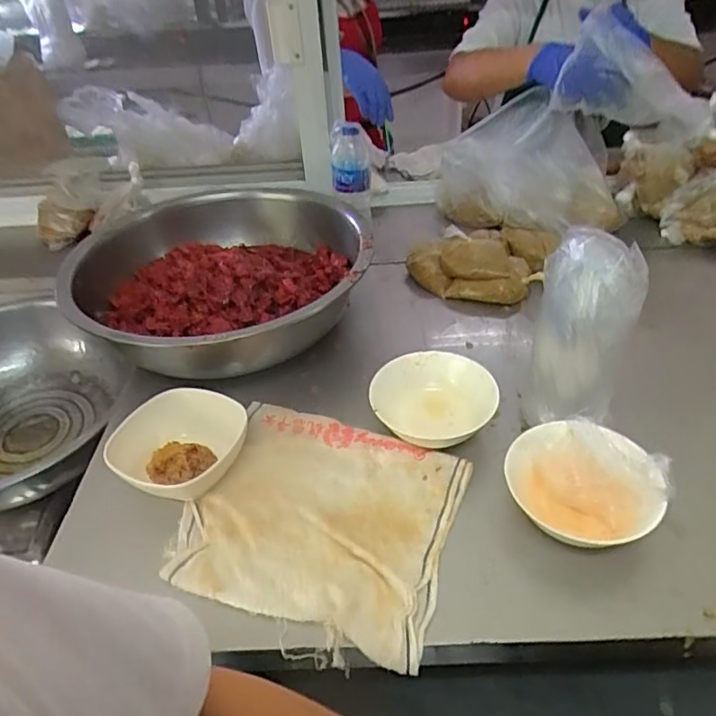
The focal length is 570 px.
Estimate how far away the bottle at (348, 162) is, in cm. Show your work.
Edge pixels: (349, 122), (351, 193)
True size ≈ 11.3 cm
Size in the image = √((351 - 349)² + (193 - 122)²) = 71 px
Distance = focal length · true size / size in the image = 570 · 11.3 / 71 = 90.7 cm
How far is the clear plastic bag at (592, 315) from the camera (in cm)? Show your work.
Edge pixels: (597, 228), (564, 419)
True size ≈ 19.6 cm
Size in the image = √((597 - 564)² + (419 - 228)²) = 194 px
Distance = focal length · true size / size in the image = 570 · 19.6 / 194 = 57.6 cm
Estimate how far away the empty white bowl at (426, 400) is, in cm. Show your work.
Edge pixels: (368, 400), (499, 400)
True size ≈ 15.3 cm
Size in the image = 499 - 368 = 131 px
Distance = focal length · true size / size in the image = 570 · 15.3 / 131 = 66.6 cm
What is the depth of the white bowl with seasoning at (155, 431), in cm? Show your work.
Edge pixels: (105, 444), (243, 444)
True size ≈ 15.1 cm
Size in the image = 243 - 105 = 138 px
Distance = focal length · true size / size in the image = 570 · 15.1 / 138 = 62.4 cm
